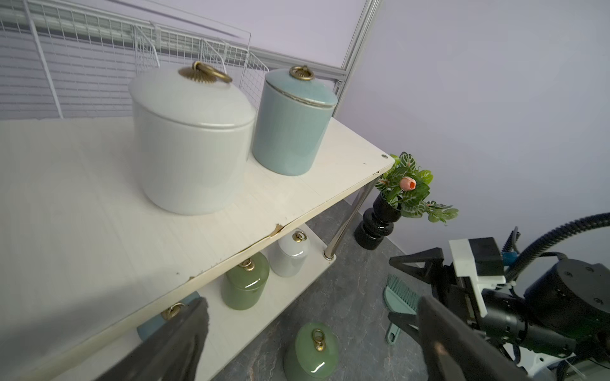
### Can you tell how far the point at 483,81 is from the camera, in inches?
23.1 inches

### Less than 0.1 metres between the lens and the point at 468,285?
no

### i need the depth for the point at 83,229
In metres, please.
0.131 metres

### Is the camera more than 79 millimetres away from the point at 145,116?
yes

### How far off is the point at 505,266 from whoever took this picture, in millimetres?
231 millimetres

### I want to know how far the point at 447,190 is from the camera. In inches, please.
27.7 inches

